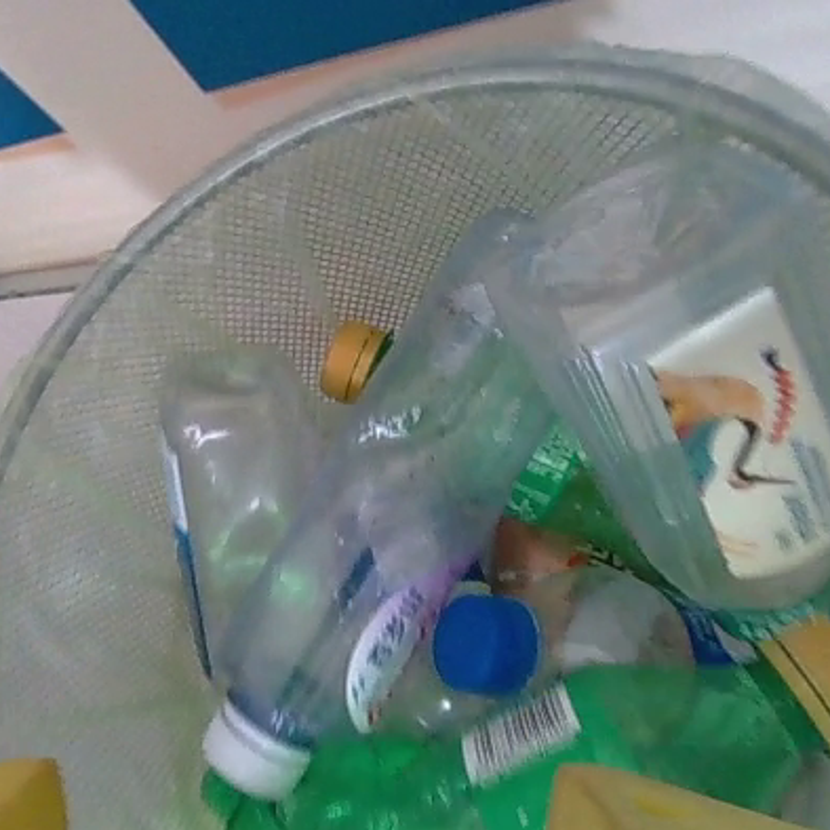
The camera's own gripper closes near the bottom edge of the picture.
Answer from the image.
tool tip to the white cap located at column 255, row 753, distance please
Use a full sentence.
The distance from the fingertips to the white cap located at column 255, row 753 is 15.6 cm.
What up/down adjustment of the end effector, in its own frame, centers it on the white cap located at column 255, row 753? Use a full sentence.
In gripper coordinates, the vertical correction needed to align with the white cap located at column 255, row 753 is 10.3 cm down.
